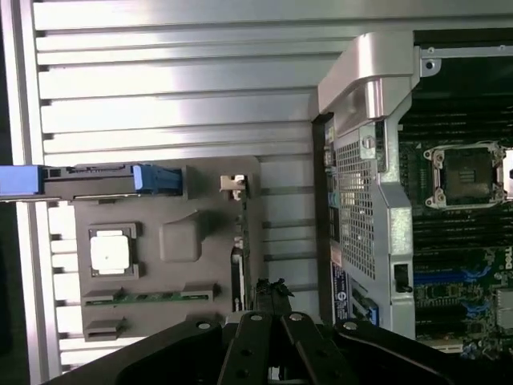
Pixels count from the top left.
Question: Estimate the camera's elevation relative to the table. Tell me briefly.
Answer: The camera is at 37.8 cm.

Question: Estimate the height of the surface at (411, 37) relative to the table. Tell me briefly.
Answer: It's 16.7 cm up.

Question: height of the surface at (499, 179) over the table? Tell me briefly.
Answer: It's 1.9 cm up.

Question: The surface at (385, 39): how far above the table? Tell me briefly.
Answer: It's 16.6 cm up.

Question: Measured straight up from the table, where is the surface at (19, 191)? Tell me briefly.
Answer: Its height is 16.2 cm.

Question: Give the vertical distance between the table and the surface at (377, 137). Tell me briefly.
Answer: Its height is 14.9 cm.

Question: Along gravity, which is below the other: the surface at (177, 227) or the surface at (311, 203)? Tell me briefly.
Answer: The surface at (311, 203) is lower.

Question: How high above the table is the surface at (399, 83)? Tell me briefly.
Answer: Its height is 16.3 cm.

